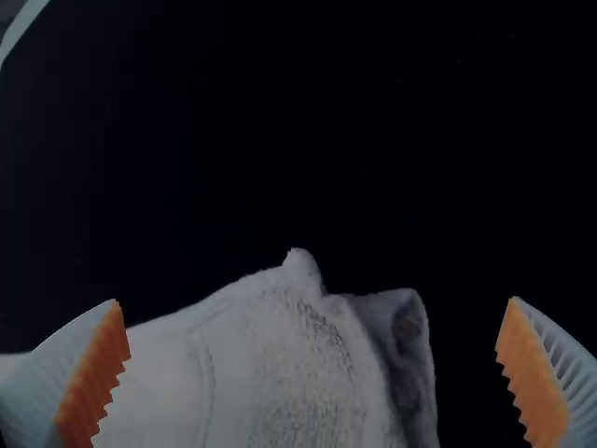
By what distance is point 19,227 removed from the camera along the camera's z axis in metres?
0.435

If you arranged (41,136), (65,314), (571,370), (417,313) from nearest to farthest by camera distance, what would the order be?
1. (571,370)
2. (417,313)
3. (65,314)
4. (41,136)

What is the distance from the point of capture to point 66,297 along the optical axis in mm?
330

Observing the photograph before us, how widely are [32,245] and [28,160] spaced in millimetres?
118

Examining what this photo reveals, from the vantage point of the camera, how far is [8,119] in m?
0.581

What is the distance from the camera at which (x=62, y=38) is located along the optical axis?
514 millimetres

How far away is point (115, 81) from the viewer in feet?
1.189

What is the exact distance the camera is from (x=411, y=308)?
163 millimetres

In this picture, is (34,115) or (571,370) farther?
(34,115)

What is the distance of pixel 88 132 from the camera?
371 mm

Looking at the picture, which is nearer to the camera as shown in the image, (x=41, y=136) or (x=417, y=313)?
(x=417, y=313)

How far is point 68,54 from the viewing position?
18.57 inches

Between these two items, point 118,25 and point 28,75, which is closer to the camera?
point 118,25

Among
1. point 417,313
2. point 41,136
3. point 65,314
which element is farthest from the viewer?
point 41,136

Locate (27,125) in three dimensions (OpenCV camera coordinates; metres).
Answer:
(-0.321, -0.125, 0.500)

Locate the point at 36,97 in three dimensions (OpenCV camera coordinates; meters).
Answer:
(-0.316, -0.160, 0.508)

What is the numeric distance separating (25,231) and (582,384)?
1.517 feet

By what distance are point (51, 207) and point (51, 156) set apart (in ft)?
0.201

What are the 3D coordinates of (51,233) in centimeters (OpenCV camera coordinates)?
(-20.6, 0.0, 37.2)

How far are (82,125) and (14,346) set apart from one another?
0.689ft

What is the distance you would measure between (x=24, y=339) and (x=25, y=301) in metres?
0.033

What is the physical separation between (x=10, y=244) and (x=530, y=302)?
47.4 cm

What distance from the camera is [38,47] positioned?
58.8 cm
